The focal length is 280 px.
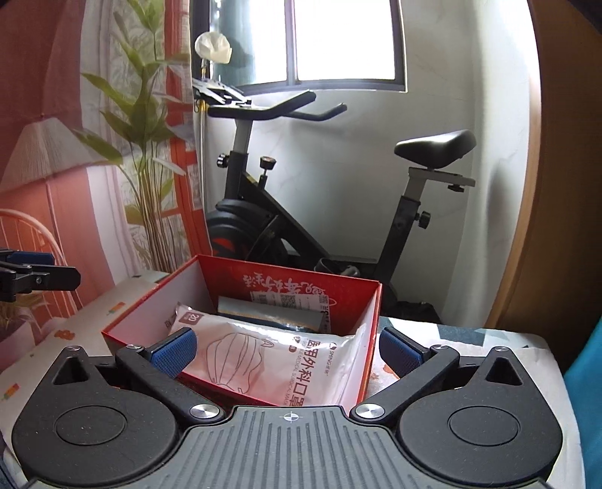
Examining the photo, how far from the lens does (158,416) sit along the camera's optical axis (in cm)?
5.1

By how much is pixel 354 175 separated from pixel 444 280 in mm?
586

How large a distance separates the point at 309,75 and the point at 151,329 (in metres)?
1.220

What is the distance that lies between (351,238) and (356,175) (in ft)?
0.874

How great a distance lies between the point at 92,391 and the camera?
0.180ft

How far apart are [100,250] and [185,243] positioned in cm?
30.1

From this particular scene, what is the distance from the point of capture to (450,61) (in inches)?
27.37

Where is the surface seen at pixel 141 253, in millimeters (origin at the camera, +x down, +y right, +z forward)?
(-27, -397, 696)

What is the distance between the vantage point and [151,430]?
47 mm

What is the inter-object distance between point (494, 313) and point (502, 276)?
8.4 cm

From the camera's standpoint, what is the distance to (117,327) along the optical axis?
30.5 cm

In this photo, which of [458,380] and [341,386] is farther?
[341,386]

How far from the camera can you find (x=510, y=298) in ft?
1.432

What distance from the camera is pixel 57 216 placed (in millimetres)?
439

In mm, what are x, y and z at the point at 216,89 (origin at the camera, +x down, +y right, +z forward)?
(-603, -247, 818)

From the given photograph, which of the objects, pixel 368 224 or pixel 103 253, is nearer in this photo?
pixel 103 253

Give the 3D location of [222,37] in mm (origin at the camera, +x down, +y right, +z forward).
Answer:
(-1105, -315, 1015)

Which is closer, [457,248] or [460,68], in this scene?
[460,68]

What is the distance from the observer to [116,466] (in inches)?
1.35

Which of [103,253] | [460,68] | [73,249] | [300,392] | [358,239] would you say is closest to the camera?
[300,392]

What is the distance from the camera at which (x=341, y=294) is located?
39.8 centimetres

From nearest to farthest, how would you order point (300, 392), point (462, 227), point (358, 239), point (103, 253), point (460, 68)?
point (300, 392), point (103, 253), point (460, 68), point (462, 227), point (358, 239)

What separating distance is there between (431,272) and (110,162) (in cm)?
120.1
